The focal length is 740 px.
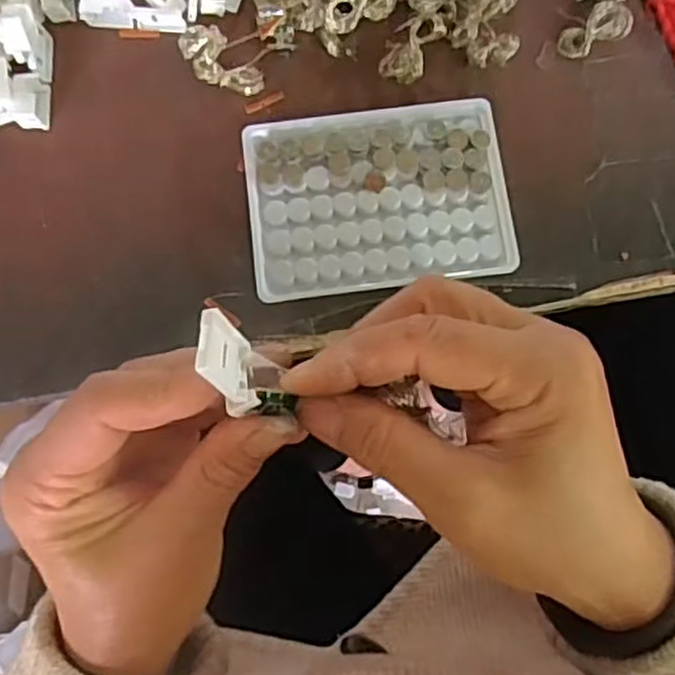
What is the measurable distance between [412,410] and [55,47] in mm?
305

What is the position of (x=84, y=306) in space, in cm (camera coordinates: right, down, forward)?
(-12.7, -1.7, 38.0)

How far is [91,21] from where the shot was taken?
0.403m

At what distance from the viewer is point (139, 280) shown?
0.379 m

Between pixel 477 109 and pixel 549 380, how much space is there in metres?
0.211

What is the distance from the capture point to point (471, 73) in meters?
0.390

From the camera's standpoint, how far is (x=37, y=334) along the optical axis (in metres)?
0.378

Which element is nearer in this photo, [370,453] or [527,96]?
[370,453]

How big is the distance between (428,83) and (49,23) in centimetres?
21.2

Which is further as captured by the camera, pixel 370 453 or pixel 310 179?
pixel 310 179

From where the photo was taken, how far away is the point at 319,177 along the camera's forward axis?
1.233ft

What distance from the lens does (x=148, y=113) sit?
1.293 feet

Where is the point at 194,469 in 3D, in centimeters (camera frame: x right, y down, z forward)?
(-4.5, 4.1, 24.1)

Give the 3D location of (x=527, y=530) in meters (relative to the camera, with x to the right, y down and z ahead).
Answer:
(0.054, 0.054, 0.215)

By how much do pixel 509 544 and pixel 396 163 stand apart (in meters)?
0.217

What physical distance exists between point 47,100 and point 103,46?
0.043m

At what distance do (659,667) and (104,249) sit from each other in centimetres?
30.1

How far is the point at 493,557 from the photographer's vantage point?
216mm

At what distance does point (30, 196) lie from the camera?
387 millimetres

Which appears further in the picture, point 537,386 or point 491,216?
point 491,216

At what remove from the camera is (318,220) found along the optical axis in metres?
0.375
